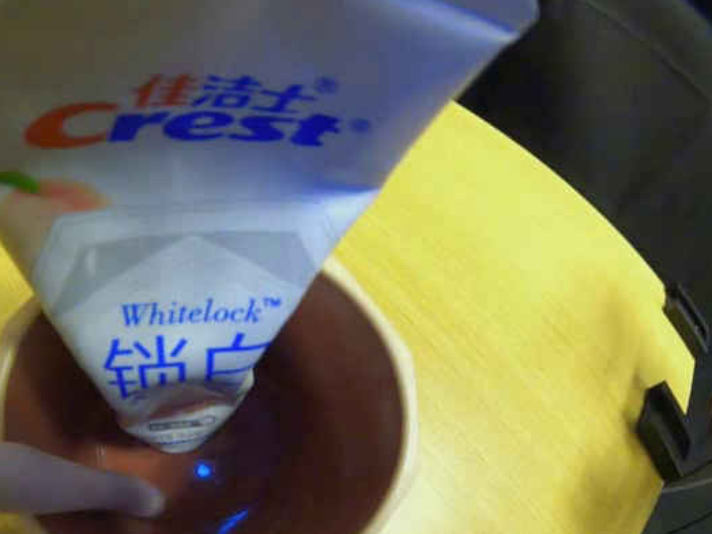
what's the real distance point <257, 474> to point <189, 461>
approx. 0.025 m
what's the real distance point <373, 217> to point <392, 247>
approx. 0.028 m
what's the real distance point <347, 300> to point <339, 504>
approx. 0.055 m
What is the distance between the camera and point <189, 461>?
approx. 0.126 m
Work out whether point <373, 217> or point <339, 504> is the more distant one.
point <373, 217>
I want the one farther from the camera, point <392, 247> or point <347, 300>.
point <392, 247>
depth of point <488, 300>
approx. 0.287 m
